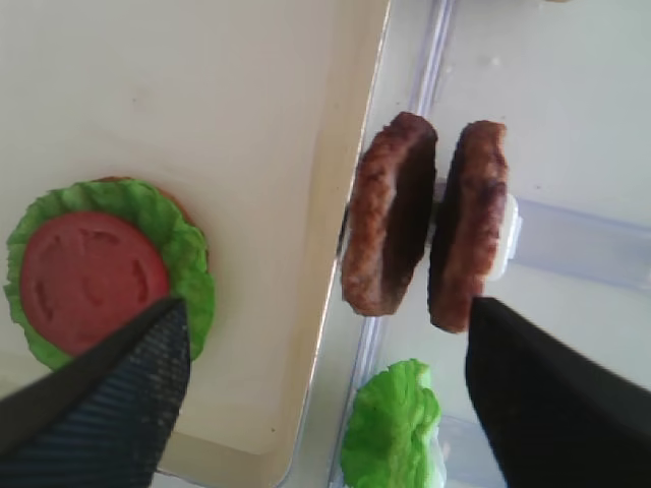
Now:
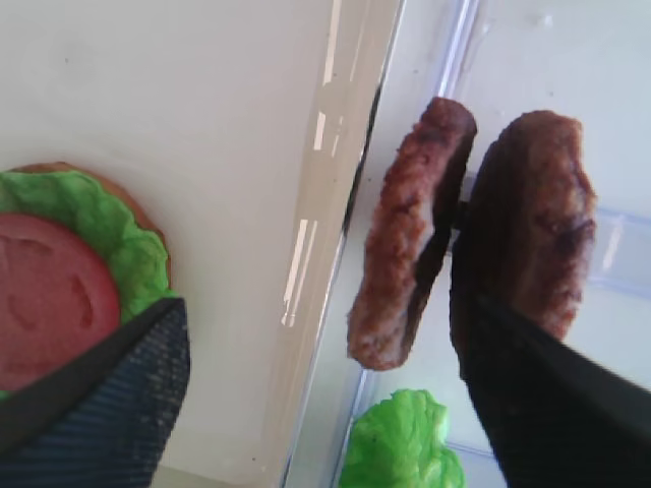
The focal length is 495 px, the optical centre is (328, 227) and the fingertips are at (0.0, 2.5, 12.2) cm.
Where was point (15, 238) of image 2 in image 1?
[92, 231]
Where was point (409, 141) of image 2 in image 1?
[379, 136]
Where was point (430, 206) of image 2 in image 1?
[394, 178]
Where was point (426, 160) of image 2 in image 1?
[390, 147]
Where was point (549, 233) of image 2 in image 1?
[473, 191]
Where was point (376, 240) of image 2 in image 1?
[356, 201]
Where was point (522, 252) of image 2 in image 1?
[459, 208]
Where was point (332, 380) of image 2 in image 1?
[339, 360]
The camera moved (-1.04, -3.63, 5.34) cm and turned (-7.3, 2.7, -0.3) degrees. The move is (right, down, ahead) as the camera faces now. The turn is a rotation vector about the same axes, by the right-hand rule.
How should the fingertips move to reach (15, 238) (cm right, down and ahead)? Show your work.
Same point in image 1: (92, 231)
Lens distortion: small
Corrected for the turn = (92, 231) rotated by (7.3, -2.7, 0.3) degrees = (61, 166)
Parallax in y = 166 - 238 = -72 px
Pixels from centre = 166 - 227 = -61 px
Depth = (focal length * move down - pixels from centre * move ahead) / parallax = (495 * (-3.63) - (-61) * 5.34) / (-72) = (-1796.85 - (-325.74)) / (-72) = -1471.11 / (-72) = 20.4 cm
Right of the camera: about -12.7 cm
Down from the camera: about 0.4 cm
From the fingertips = (right, down, depth) - fingertips = (-12.7, 0.4, 20.4) - (0.0, 2.5, 12.2) = (-12.7, -2.1, 8.2) cm
Is that point where the fingertips would close? no
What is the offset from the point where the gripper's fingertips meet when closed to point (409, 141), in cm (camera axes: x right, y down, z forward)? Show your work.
Same point in image 1: (379, 136)
Lens distortion: small
Corrected for the turn = (379, 136) rotated by (7.3, -2.7, 0.3) degrees = (357, 70)
Parallax in y = 70 - 141 = -71 px
Pixels from centre = 70 - 227 = -157 px
Depth = (focal length * move down - pixels from centre * move ahead) / parallax = (495 * (-3.63) - (-157) * 5.34) / (-71) = (-1796.85 - (-838.38)) / (-71) = -958.47 / (-71) = 13.5 cm
Right of the camera = (x - centre x) * depth / focal length = (409 - 328) * 13.5 / 495 = 2.2 cm
Down from the camera = (y - centre y) * depth / focal length = (141 - 227) * 13.5 / 495 = -2.3 cm
From the fingertips = (right, down, depth) - fingertips = (2.2, -2.3, 13.5) - (0.0, 2.5, 12.2) = (2.2, -4.8, 1.3) cm
Is that point where the fingertips would close? no
